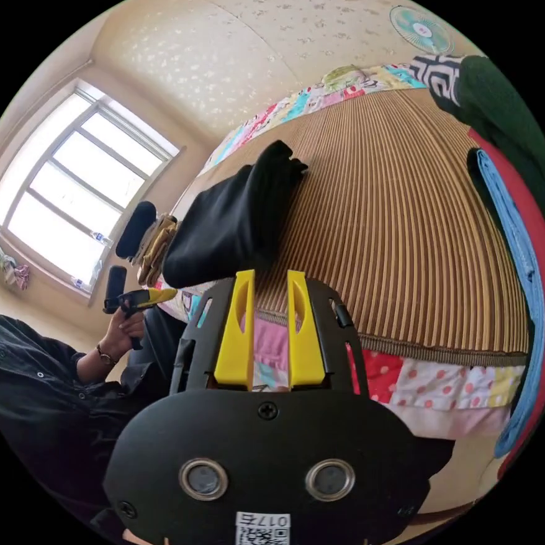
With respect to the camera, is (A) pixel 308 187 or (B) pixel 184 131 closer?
(A) pixel 308 187

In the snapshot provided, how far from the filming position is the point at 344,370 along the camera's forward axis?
2.37 inches

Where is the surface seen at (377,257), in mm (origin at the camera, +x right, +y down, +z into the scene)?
(112, -17, 167)

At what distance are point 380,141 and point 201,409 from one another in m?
0.418

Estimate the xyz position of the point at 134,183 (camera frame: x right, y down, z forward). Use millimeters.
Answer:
(-1395, -921, 1305)

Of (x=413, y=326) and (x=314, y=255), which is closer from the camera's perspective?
(x=413, y=326)

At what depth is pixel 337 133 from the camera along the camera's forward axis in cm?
33.3

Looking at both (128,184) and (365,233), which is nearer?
(365,233)

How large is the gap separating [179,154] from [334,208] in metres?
1.927

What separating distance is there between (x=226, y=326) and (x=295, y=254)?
0.175m

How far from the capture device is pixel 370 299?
15.4 cm

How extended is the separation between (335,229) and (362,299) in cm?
9.9

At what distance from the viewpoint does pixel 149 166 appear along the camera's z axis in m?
1.384

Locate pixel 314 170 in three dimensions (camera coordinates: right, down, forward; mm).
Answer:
(84, -202, 308)

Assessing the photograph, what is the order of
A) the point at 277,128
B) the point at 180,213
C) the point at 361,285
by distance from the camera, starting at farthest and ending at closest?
the point at 180,213
the point at 277,128
the point at 361,285

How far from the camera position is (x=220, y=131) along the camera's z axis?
1.375m

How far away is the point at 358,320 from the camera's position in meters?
0.152

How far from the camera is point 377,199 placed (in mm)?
196

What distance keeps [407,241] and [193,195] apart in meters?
1.037

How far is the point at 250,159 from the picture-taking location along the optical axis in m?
0.574

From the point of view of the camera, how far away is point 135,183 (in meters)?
1.315

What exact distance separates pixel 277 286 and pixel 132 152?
2.189 m

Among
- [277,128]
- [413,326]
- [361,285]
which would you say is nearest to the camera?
[413,326]
